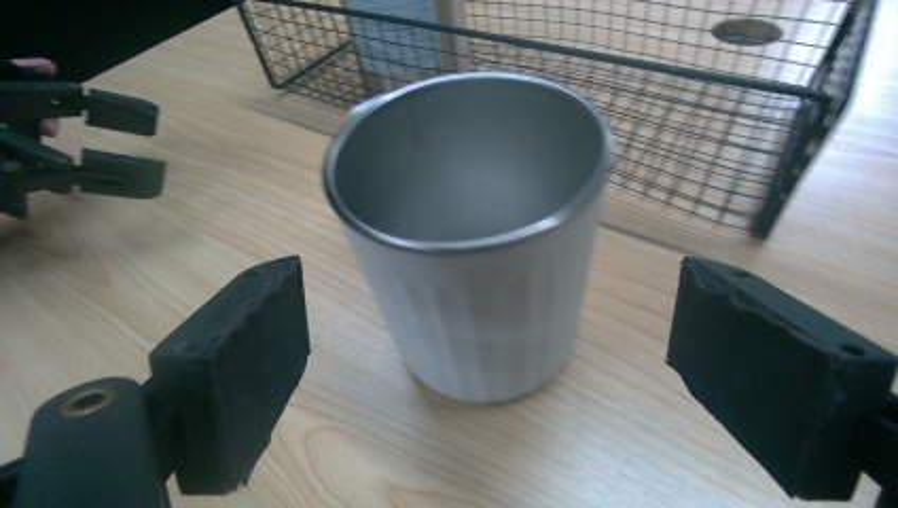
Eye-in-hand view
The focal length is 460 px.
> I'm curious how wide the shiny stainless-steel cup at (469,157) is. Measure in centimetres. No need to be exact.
8 centimetres
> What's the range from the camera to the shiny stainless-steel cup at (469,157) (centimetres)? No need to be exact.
19 centimetres
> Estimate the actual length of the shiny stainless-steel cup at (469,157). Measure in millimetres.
120 millimetres
